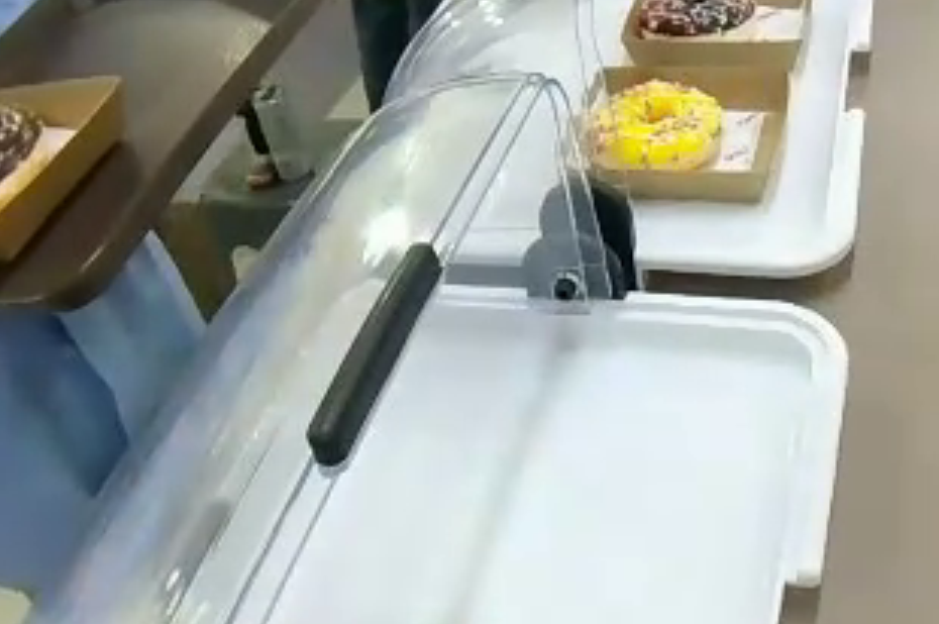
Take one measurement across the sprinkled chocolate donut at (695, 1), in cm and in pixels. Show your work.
True size ≈ 9.6 cm
Opposite edges: (634, 7), (755, 7)
Size in the image = 755 − 634 = 121 px
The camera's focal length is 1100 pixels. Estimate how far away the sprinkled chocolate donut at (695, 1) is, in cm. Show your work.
Distance from the camera = focal length × true size / size in the image = 1100 × 9.6 / 121 = 87.3 cm
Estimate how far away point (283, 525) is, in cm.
33.3
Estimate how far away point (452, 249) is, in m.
0.408
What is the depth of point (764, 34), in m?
0.843
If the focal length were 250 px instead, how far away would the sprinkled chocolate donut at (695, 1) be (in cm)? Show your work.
Distance from the camera = focal length × true size / size in the image = 250 × 9.6 / 121 = 19.8 cm
